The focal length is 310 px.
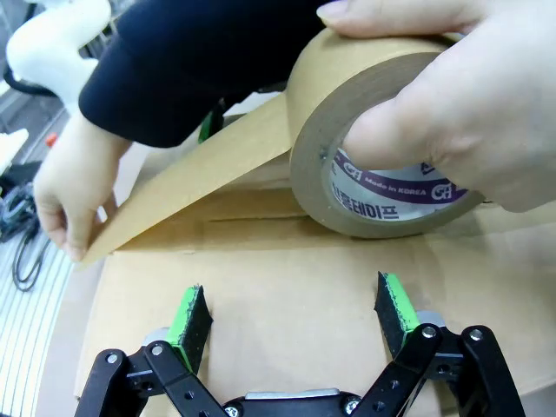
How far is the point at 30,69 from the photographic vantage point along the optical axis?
38.6cm

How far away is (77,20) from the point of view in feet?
1.349

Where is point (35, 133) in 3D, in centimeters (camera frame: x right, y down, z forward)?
(-243.1, -82.2, 243.0)

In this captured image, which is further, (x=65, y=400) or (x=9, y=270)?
(x=9, y=270)

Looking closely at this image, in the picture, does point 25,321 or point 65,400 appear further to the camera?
point 25,321

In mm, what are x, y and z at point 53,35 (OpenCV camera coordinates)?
(-387, -310, 381)

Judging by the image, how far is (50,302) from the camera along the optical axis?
45.6cm

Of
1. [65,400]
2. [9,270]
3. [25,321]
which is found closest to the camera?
[65,400]

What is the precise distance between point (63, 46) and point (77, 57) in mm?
41

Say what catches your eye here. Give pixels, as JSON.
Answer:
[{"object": "tape roll", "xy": [391, 188]}]

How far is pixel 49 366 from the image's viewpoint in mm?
245

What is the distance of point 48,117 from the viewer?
2605mm

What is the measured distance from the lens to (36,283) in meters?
0.487

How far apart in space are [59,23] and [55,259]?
0.448 metres

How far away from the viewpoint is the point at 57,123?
2.579 m

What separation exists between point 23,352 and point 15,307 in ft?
0.364

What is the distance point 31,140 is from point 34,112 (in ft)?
1.001

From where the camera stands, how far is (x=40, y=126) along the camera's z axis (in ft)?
8.183
